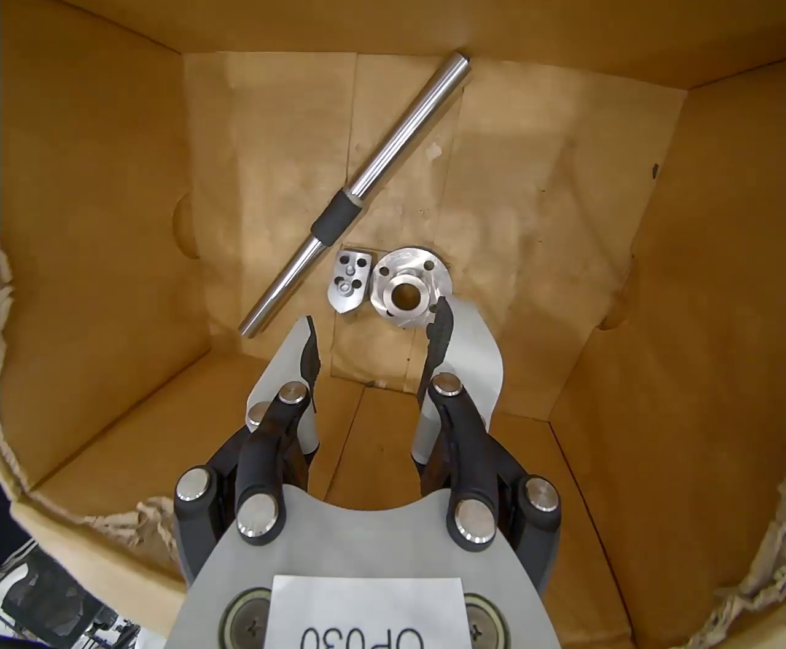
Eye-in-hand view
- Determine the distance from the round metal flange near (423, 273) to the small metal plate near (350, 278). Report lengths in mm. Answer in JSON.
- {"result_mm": 47}
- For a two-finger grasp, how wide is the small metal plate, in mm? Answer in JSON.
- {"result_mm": 24}
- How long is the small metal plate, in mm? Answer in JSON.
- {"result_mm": 43}
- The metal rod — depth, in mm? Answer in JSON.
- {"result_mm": 173}
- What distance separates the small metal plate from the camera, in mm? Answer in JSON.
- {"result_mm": 193}
